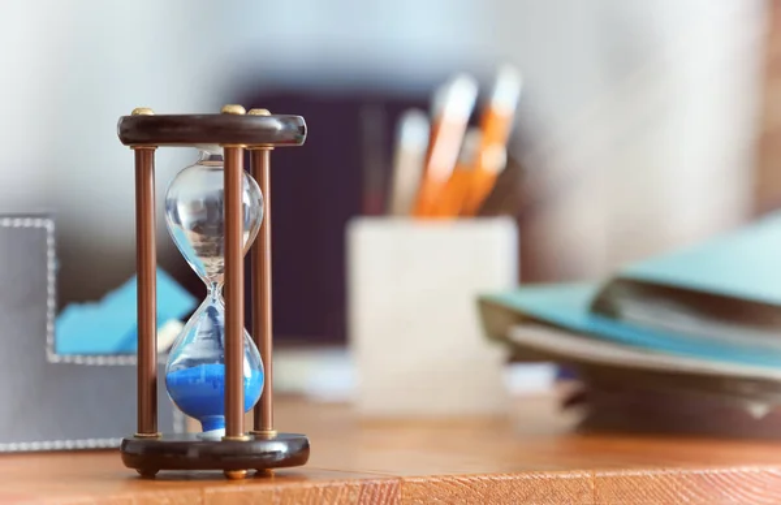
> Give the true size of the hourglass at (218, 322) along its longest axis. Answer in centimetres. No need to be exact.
13 cm
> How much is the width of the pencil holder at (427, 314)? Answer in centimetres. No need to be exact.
9 cm
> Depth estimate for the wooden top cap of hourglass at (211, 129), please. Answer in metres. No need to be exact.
0.73 m
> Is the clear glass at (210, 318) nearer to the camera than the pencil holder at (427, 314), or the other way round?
the clear glass
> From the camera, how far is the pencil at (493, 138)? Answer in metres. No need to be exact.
1.13 m
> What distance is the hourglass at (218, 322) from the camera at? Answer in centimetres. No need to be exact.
75 cm
